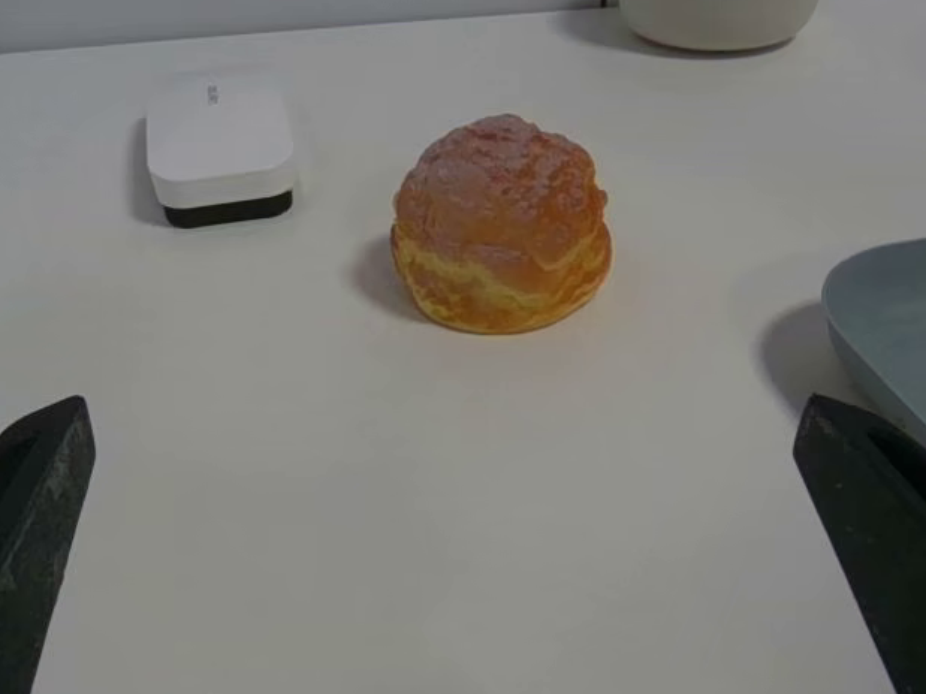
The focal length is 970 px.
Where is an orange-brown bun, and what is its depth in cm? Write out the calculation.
Pixel: (501, 237)
Edges: (487, 119), (510, 332)
Span in pixels = √((510 - 487)² + (332 - 119)²) = 214 px
Real span ≈ 7.3 cm
Distance from the camera = focal length · real span / span in pixels = 970 · 7.3 / 214 = 33.1 cm
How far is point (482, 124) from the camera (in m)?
0.330
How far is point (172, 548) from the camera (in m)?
0.271
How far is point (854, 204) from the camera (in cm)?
38.5
